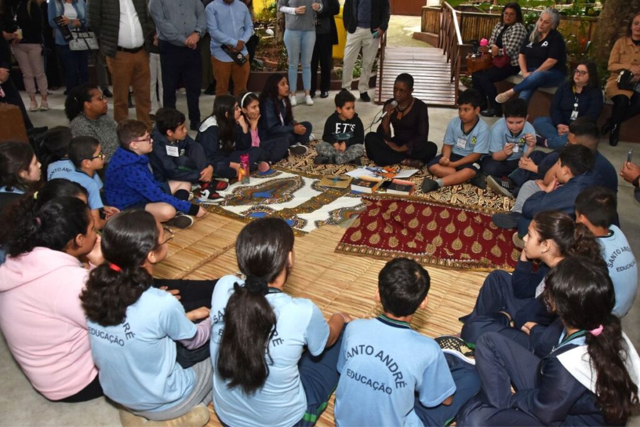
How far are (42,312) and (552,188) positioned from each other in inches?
123

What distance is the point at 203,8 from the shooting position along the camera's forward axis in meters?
5.74

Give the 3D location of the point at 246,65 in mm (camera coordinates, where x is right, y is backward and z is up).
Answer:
(-860, -6305, 1727)

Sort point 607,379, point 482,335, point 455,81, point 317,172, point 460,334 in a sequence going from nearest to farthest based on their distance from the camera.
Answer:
1. point 607,379
2. point 482,335
3. point 460,334
4. point 317,172
5. point 455,81

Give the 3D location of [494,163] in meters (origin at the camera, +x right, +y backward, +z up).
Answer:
(1.48, -4.57, 0.42)

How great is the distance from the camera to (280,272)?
6.41 ft

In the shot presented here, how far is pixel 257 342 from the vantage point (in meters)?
1.81

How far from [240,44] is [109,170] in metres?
2.87

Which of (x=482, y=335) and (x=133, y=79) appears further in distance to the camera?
(x=133, y=79)

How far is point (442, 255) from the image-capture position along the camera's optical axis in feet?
11.7

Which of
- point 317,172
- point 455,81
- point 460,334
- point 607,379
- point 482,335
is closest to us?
point 607,379

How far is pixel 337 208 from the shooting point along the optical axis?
418cm

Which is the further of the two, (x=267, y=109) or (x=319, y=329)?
(x=267, y=109)

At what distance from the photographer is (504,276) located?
107 inches

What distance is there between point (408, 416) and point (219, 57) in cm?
504

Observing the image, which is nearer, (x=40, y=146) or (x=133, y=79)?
(x=40, y=146)

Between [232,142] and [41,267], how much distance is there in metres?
2.85

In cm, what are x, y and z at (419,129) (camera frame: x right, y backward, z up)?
(91, -497, 78)

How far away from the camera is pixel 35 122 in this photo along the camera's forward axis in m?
6.29

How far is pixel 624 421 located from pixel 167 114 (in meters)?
3.50

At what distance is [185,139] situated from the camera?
442 centimetres

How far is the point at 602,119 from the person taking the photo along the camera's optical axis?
6.02 meters

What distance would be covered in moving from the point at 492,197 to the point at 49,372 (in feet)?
11.1
